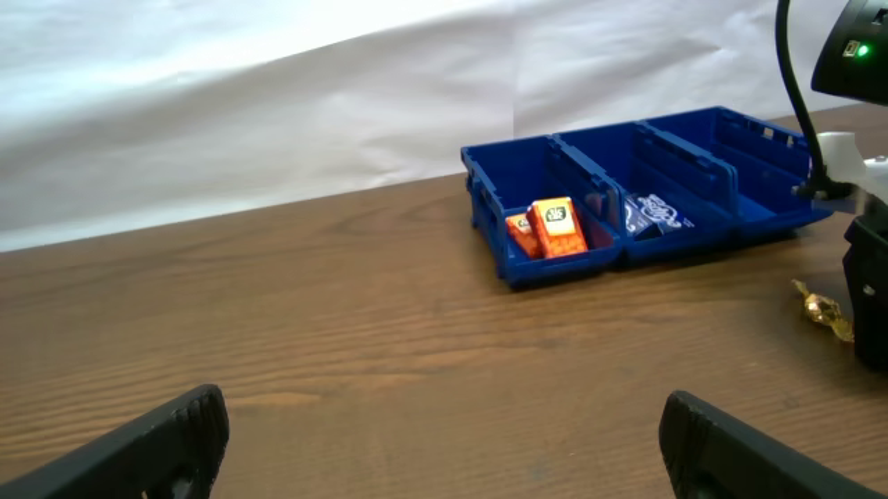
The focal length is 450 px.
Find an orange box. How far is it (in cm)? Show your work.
Pixel: (552, 219)
Opposite edges: (546, 200), (564, 254)
Size in pixels = √((564 − 546)² + (254 − 200)²) = 57 px
Physical size ≈ 5.2 cm
Depth = focal length × physical size / size in pixels = 450 × 5.2 / 57 = 41.1 cm
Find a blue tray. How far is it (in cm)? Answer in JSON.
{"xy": [711, 158], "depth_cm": 38.5}
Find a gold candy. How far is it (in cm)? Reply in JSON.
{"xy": [822, 307], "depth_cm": 32.2}
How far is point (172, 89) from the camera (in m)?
0.519
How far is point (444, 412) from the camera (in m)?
0.295
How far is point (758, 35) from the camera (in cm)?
60.0
